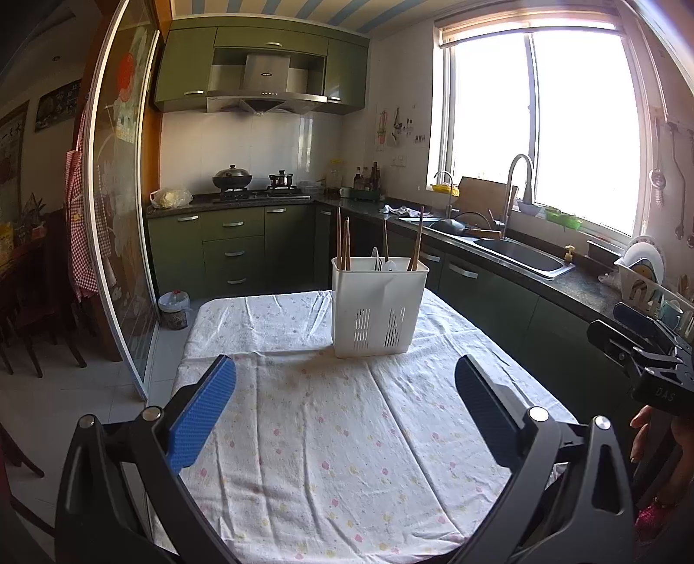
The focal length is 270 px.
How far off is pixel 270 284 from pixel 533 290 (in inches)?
73.01

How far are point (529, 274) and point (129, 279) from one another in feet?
5.85

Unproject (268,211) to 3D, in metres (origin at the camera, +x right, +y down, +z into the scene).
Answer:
(-0.552, -0.529, 1.837)

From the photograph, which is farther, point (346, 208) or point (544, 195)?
point (346, 208)

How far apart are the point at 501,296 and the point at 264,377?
0.73 meters

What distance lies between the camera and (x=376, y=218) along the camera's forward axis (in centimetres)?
130.5

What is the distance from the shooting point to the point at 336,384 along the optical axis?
38.0 cm

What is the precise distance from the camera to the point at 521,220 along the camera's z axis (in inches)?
44.13

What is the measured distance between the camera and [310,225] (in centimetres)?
203.9

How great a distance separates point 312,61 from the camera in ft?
5.67

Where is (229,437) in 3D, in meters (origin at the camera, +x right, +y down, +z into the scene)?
(-0.142, 0.189, 0.269)

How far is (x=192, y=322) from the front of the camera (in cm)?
167.7

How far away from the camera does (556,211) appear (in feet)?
3.09

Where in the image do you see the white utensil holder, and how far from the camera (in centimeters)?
(378, 306), 40.1 centimeters

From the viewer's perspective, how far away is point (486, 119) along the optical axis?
1.26 m

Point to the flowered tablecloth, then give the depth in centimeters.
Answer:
(338, 455), 26.6 centimeters

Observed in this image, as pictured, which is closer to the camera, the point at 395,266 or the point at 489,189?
the point at 395,266

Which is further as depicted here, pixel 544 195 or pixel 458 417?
pixel 544 195

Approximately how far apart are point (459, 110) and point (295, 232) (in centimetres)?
151.6
